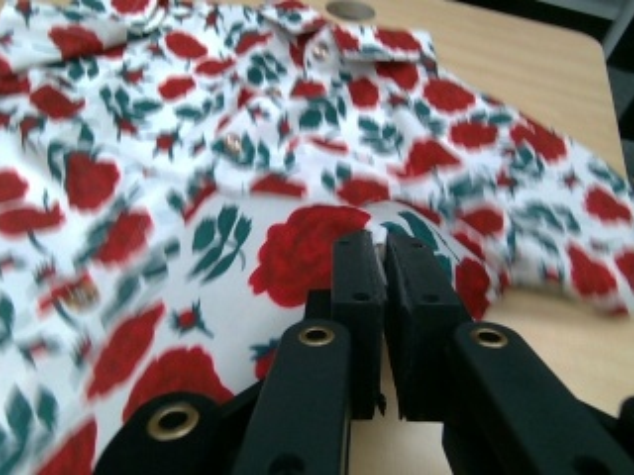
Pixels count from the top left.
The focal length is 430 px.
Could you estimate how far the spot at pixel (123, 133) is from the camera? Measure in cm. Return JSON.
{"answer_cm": 27.4}
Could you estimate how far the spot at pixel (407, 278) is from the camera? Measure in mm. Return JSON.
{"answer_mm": 88}
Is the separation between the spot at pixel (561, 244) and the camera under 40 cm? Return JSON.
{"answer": true}
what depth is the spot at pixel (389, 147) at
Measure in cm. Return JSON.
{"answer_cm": 28.5}
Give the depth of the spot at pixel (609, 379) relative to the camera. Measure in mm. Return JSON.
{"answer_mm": 191}
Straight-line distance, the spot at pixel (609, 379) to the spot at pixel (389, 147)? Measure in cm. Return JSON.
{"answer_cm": 18.0}
